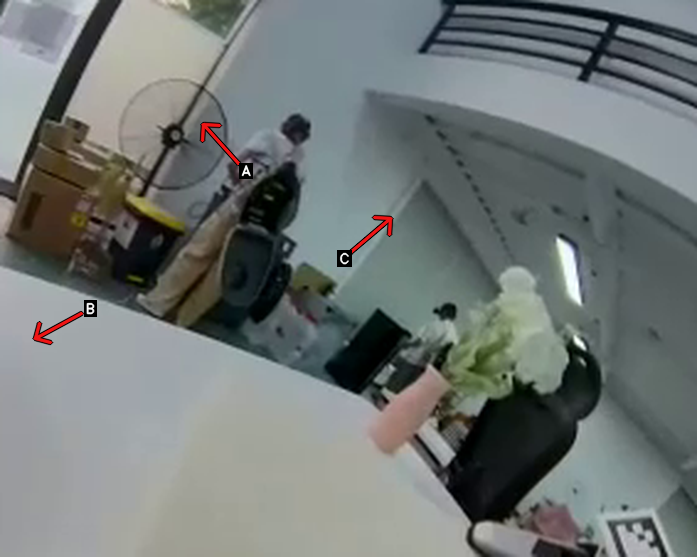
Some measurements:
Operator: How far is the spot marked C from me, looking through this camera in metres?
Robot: 4.51 m
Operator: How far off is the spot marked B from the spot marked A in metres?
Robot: 2.92 m
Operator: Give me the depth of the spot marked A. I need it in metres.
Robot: 2.74 m
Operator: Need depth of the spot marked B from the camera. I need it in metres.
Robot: 0.21 m
